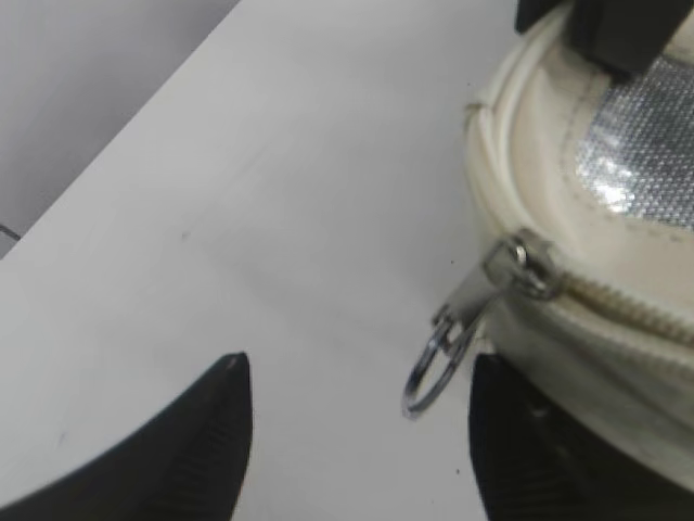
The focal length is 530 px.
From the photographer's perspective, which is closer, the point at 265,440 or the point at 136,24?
the point at 265,440

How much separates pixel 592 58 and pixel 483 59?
208 millimetres

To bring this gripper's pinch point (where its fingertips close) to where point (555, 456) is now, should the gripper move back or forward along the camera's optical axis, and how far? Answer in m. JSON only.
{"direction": "back", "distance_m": 0.043}

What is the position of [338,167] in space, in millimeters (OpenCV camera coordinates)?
(-4, -41, 287)

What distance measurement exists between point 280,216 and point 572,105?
0.639 feet

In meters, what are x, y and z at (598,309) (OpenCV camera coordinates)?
(0.039, 0.010, 0.084)

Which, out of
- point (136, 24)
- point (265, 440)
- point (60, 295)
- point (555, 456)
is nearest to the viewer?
point (555, 456)

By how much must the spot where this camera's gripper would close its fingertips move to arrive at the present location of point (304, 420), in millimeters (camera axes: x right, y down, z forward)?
(-21, 41, 111)

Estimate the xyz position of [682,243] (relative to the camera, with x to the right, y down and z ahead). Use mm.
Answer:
(58, 0, 92)

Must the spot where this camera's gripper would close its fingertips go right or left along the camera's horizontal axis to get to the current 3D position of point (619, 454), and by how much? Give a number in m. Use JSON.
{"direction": "right", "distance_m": 0.037}

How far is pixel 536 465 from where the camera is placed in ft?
0.268

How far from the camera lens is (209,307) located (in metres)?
0.267

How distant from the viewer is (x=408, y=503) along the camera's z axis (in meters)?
0.207

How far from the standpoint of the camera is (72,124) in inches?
14.99

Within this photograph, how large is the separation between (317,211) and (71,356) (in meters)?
0.145

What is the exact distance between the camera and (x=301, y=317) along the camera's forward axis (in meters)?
0.253

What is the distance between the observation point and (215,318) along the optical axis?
264 mm

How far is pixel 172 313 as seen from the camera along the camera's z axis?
0.887 ft

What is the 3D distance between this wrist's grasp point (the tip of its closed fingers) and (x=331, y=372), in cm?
12.0

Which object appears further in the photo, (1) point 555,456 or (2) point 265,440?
(2) point 265,440

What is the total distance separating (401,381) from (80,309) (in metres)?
0.176

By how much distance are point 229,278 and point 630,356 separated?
0.709ft

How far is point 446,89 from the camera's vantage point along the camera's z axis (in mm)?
294

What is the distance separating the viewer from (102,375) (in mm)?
264

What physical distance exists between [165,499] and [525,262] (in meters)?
0.063

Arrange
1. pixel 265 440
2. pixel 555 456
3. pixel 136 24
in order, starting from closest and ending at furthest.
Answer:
1. pixel 555 456
2. pixel 265 440
3. pixel 136 24
